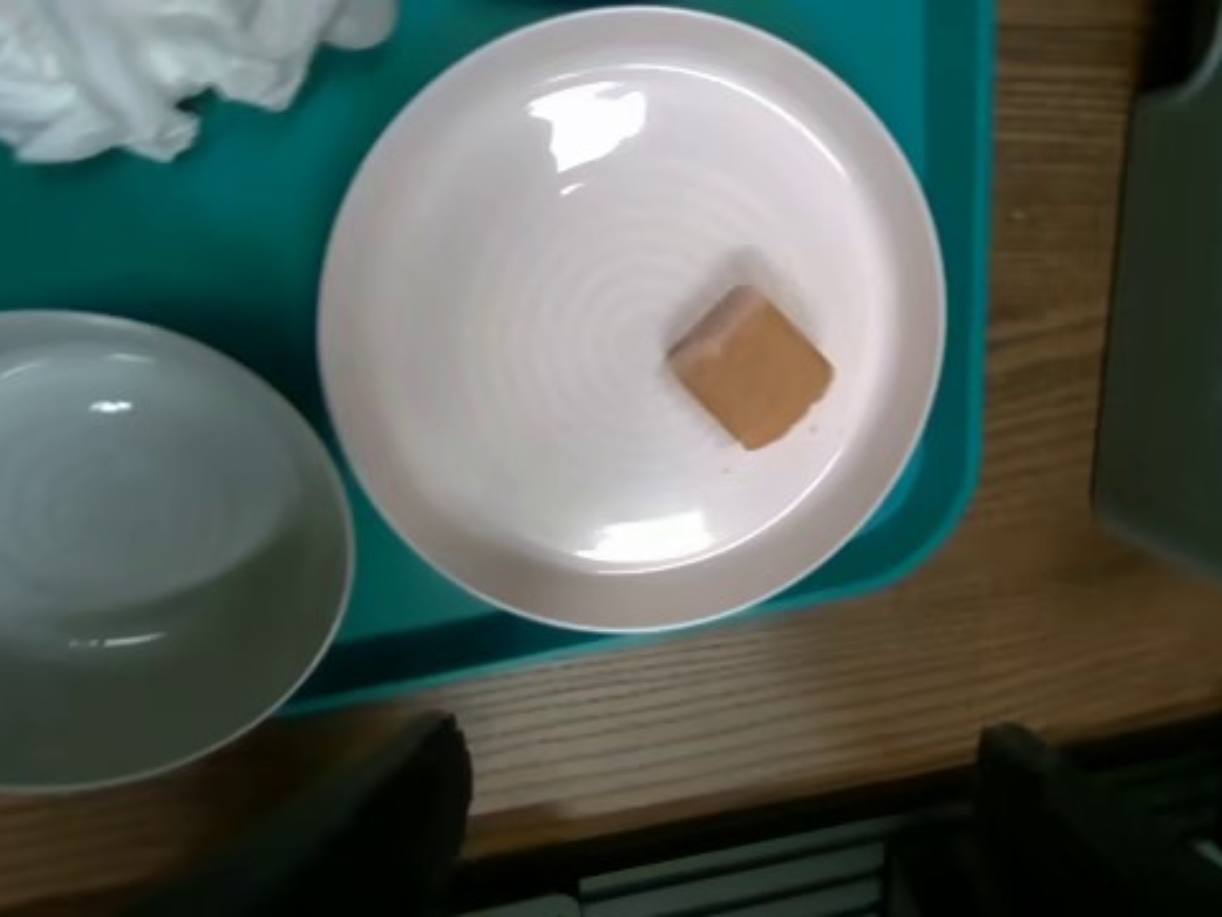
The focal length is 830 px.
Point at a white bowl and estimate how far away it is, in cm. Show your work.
Location: (637, 161)
Edge pixels: (322, 319), (943, 319)
Size in pixels = 943 - 322 = 621 px
True size ≈ 18.6 cm
Depth = focal length * true size / size in pixels = 830 * 18.6 / 621 = 24.9 cm
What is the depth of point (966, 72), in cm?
25.0
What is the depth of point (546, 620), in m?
0.265
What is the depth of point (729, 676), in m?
0.321
